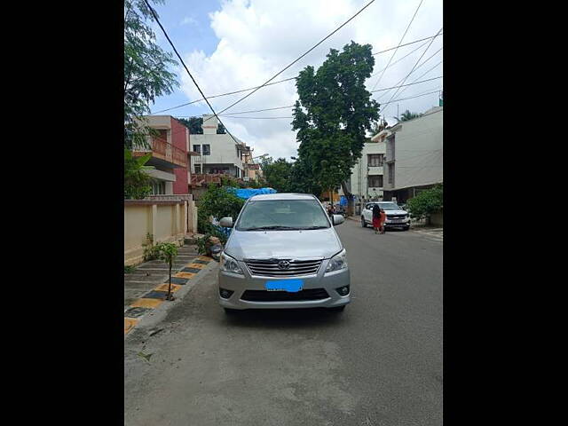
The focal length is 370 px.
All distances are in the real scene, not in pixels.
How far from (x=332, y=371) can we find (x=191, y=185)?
30009 mm

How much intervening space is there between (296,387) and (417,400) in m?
0.95

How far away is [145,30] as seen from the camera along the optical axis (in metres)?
7.84

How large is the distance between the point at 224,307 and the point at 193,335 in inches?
19.7

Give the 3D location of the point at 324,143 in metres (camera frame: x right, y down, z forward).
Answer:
(3.45, -5.95, 31.30)

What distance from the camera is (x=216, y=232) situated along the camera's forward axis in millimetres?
11516

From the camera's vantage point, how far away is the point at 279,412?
106 inches

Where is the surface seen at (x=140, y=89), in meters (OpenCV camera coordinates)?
(-3.35, -2.89, 8.56)

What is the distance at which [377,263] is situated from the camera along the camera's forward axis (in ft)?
30.5

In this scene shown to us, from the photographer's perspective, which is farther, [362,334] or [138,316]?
[138,316]

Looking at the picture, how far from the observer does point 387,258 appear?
10.1 meters

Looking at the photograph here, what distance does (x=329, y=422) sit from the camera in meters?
2.55

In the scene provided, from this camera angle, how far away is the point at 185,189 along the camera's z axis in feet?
93.6

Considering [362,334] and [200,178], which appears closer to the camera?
[362,334]

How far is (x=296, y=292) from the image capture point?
14.3 ft

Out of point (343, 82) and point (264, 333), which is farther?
point (343, 82)

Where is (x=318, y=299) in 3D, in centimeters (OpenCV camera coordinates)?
(42, 105, 445)

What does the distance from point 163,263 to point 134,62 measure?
4721mm

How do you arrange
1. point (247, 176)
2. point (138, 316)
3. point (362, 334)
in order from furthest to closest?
1. point (247, 176)
2. point (138, 316)
3. point (362, 334)

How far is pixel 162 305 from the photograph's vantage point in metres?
5.62

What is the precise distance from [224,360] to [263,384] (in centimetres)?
65

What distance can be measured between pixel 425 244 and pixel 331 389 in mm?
11596

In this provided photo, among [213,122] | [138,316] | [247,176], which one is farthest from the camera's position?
[247,176]
